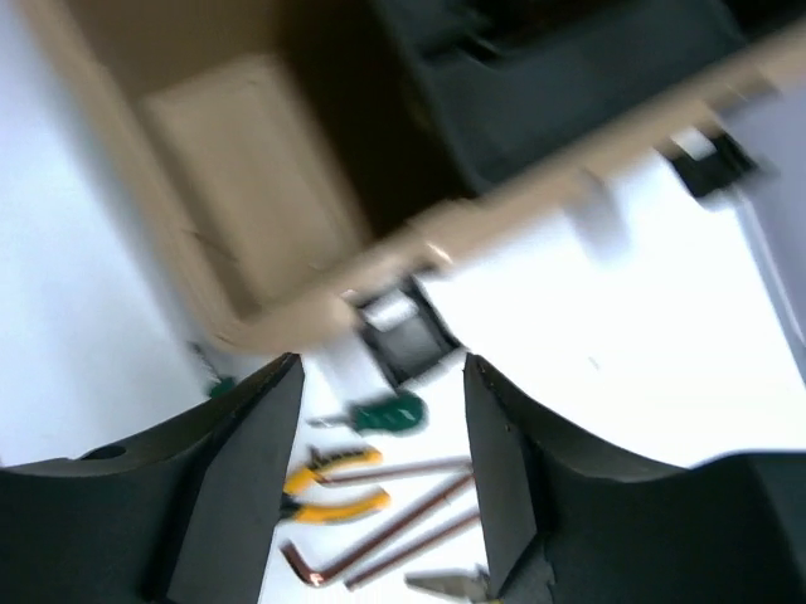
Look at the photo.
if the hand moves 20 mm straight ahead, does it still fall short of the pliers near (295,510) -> yes
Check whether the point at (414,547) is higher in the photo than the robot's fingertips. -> no
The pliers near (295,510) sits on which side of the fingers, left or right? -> left
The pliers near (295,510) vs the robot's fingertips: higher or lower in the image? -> lower
